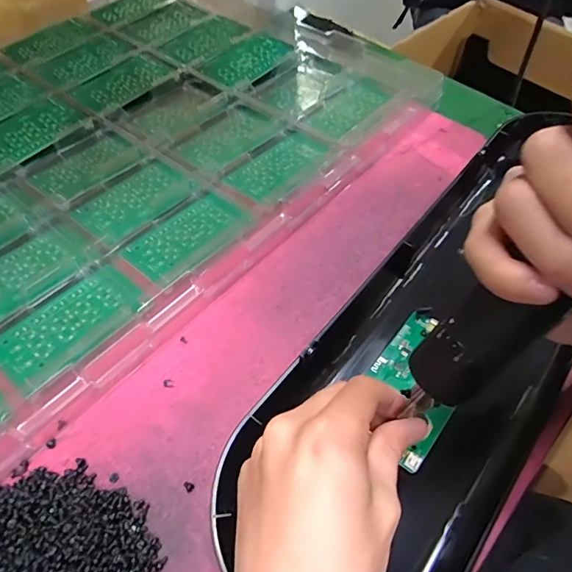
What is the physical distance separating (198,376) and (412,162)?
302mm

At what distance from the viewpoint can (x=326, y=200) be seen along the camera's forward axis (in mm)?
420

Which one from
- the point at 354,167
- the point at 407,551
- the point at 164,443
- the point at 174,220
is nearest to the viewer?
the point at 164,443

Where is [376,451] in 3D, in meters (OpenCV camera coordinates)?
(0.044, 0.081, 0.215)

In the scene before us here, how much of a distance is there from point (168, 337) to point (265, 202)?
14.8 centimetres

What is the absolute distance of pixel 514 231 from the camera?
0.524 feet

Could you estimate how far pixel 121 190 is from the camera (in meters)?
0.418

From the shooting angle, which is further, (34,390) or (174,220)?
(174,220)

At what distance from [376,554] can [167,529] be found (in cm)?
14.0

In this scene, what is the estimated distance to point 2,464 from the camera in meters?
0.279

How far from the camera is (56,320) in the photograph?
0.332 m

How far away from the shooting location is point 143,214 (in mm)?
397

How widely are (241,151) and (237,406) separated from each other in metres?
0.261

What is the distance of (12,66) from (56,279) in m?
0.314

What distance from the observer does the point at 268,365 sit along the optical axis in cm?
32.3

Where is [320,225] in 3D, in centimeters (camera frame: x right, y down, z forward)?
(3.1, -5.4, 40.7)

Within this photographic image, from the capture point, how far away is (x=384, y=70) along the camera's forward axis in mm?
516

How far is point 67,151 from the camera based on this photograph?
17.70 inches

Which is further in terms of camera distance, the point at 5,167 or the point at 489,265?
the point at 5,167

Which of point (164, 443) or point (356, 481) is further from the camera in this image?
point (164, 443)

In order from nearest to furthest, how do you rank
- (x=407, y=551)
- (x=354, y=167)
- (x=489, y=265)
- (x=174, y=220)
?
(x=489, y=265) → (x=407, y=551) → (x=174, y=220) → (x=354, y=167)

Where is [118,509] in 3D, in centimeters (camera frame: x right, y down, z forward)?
(-9.9, 13.3, 26.2)

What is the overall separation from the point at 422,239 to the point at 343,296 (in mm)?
89
